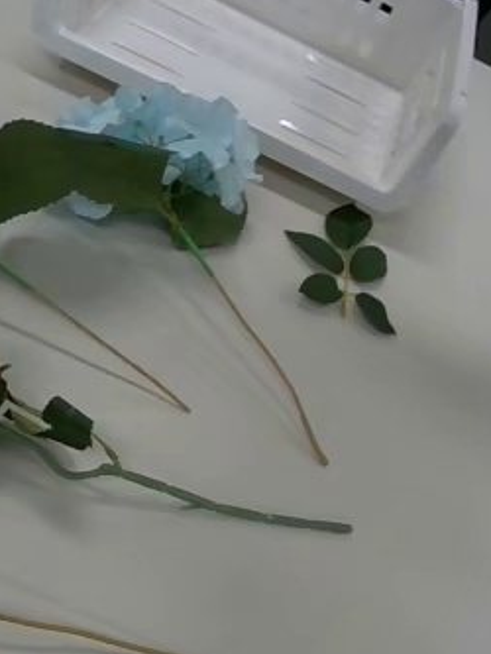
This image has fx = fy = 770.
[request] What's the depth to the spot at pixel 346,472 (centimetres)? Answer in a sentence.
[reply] The spot at pixel 346,472 has a depth from the camera of 53 centimetres.
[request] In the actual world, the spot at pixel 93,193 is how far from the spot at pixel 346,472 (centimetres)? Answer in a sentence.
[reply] The 3D distance between the spot at pixel 93,193 and the spot at pixel 346,472 comes to 26 centimetres.
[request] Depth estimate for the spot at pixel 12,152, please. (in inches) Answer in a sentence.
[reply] The depth of the spot at pixel 12,152 is 19 inches.
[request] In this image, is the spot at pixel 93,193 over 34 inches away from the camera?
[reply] no
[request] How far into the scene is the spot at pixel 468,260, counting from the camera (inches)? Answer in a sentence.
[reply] From where the picture was taken, the spot at pixel 468,260 is about 29 inches away.
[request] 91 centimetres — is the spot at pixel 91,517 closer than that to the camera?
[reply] yes
